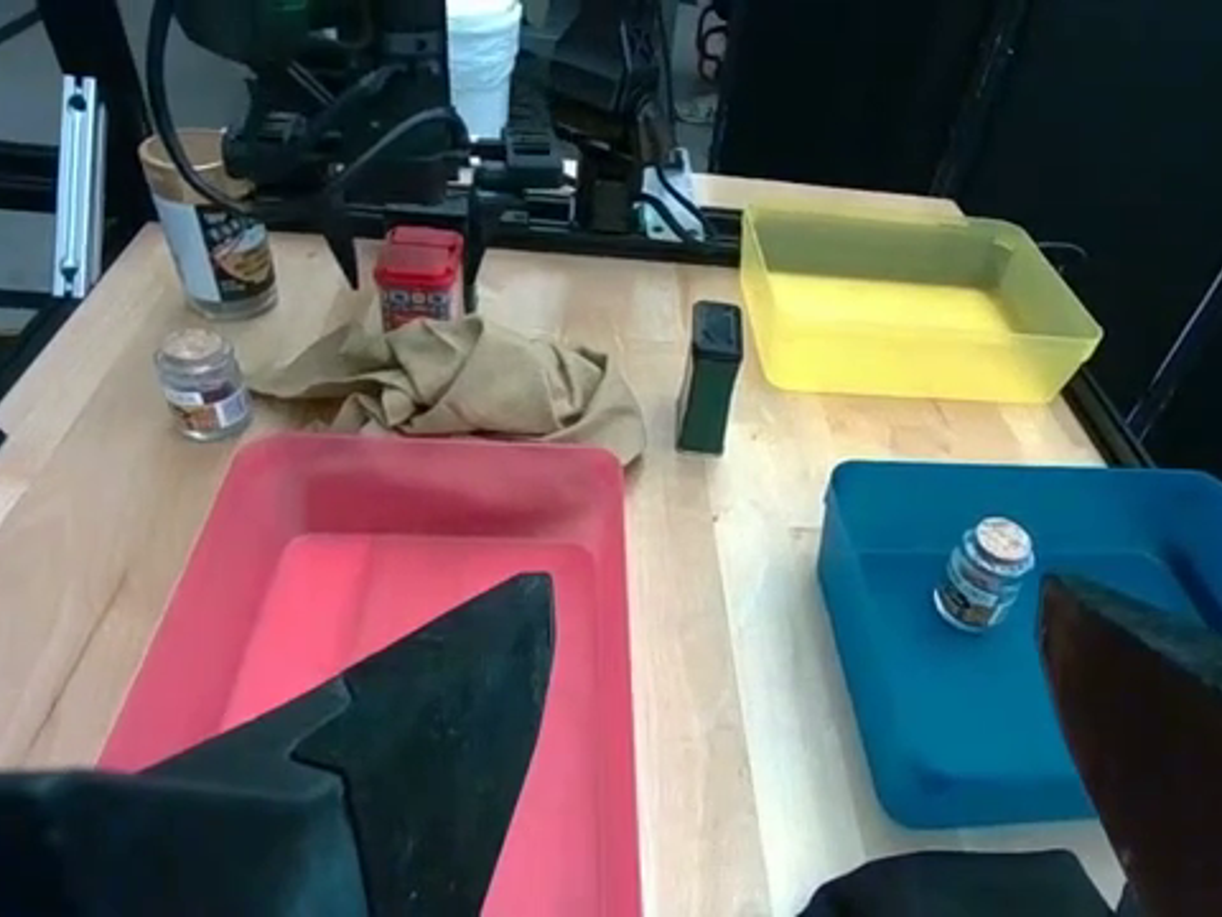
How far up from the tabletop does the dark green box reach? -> Approximately 0.083 meters.
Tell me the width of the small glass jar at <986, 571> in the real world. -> Approximately 0.041 meters.
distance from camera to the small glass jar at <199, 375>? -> Approximately 0.456 meters.
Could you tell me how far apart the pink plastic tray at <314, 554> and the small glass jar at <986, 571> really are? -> Approximately 0.356 meters.
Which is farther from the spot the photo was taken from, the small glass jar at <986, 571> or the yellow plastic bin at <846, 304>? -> The yellow plastic bin.
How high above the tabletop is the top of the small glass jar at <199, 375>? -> Approximately 0.057 meters.
